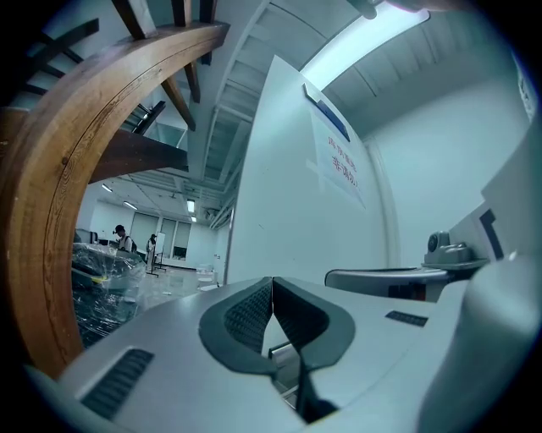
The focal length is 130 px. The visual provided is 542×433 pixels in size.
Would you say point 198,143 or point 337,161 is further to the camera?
point 198,143

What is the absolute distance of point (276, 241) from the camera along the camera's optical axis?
15.3 cm

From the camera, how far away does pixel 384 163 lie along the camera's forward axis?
2.203ft

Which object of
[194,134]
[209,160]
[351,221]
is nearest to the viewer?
[351,221]

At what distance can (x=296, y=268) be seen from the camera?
16.5 cm

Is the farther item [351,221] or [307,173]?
[351,221]

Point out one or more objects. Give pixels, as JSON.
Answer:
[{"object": "small round lock knob", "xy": [434, 243]}]

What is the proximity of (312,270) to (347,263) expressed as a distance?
0.430 feet

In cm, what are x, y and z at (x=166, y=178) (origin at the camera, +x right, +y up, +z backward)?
(-221.4, 80.8, -218.7)

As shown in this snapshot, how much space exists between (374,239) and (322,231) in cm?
38.8

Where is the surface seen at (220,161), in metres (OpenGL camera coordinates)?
(-0.839, 0.896, -1.929)

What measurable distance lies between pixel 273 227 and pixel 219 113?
1.536 metres

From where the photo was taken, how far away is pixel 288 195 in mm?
179

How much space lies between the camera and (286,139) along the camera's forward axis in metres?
0.202

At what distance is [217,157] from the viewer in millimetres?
1822

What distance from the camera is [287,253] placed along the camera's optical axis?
0.524ft

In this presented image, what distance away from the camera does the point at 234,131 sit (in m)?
1.359

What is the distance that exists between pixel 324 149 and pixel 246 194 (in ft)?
0.834
